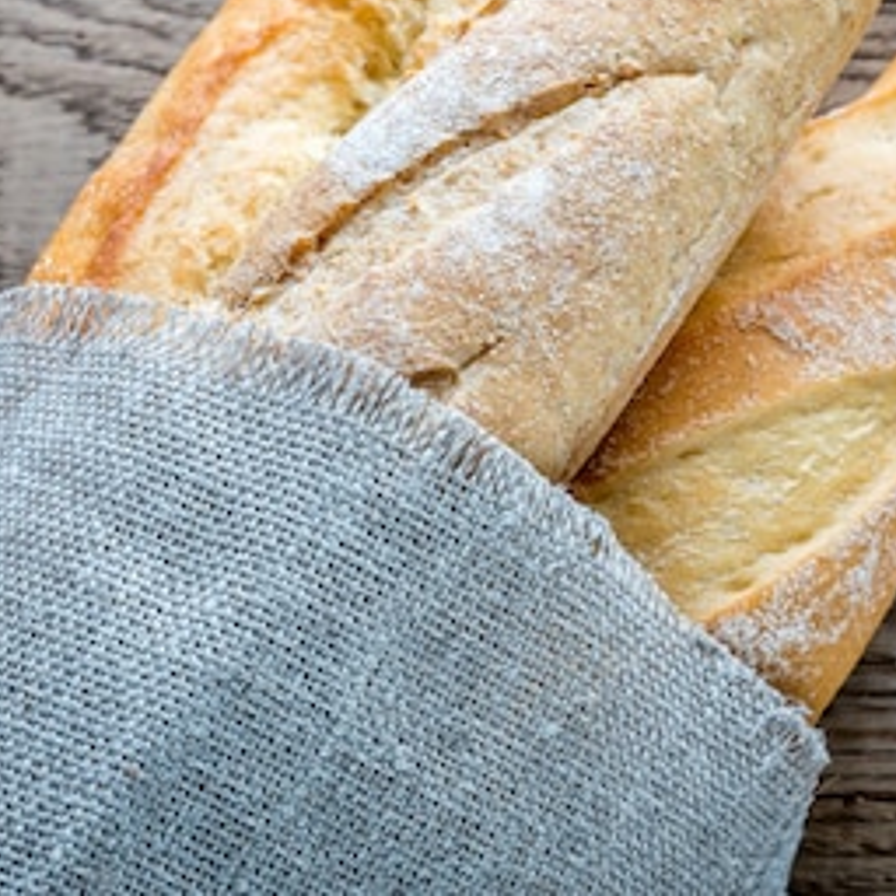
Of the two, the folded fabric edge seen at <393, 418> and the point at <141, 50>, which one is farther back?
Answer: the point at <141, 50>
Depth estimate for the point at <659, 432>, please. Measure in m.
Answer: 0.582 m
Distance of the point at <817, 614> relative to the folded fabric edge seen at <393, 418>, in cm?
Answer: 9.6 cm
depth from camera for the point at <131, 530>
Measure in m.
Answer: 0.531 m
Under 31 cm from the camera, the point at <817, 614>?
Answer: nope
